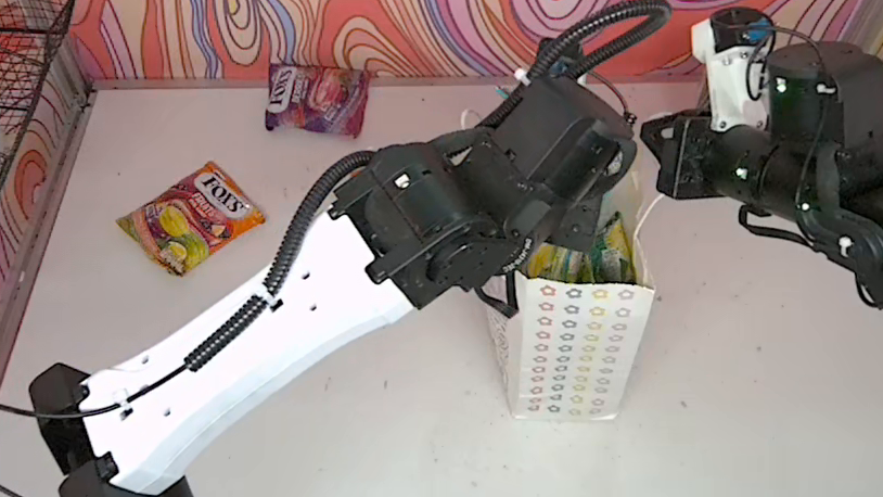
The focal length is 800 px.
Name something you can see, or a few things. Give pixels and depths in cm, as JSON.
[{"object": "purple Fox's candy bag", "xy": [340, 105], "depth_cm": 117.5}]
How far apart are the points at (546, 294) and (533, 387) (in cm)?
17.7
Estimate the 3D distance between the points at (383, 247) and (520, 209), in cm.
8.7
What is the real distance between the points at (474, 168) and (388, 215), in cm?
7.3
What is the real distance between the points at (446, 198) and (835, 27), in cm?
101.5
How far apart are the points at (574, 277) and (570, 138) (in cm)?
42.4
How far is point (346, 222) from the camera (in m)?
0.440
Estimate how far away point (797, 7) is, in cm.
118.4
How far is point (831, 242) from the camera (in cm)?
49.5
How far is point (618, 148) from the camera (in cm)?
47.1
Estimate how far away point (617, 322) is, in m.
0.730
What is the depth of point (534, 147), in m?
0.457
